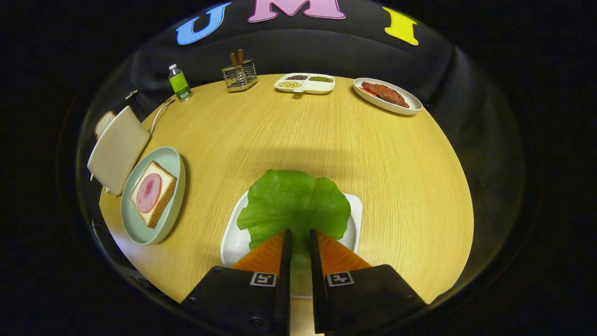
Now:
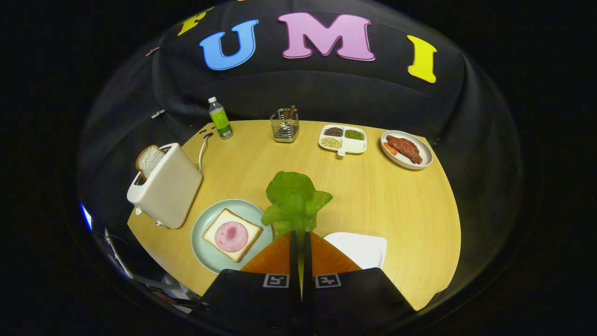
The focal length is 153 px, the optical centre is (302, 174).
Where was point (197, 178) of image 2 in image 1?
[143, 137]
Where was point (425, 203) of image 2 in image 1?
[420, 153]
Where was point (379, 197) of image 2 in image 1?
[349, 137]
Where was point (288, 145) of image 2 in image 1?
[242, 93]
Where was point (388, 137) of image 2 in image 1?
[363, 83]
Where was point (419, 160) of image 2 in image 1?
[404, 105]
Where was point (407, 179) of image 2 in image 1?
[390, 123]
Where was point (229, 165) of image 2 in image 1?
[177, 122]
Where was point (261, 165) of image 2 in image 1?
[205, 115]
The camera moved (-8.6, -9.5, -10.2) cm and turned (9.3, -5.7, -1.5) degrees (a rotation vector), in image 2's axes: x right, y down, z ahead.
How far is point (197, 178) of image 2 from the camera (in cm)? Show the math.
In image 1: (143, 137)
Lens distortion: too large to triangulate
Depth by eye: about 38.7 cm
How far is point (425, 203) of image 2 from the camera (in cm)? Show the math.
In image 1: (420, 153)
Lens distortion: too large to triangulate
Depth by eye: about 30.7 cm
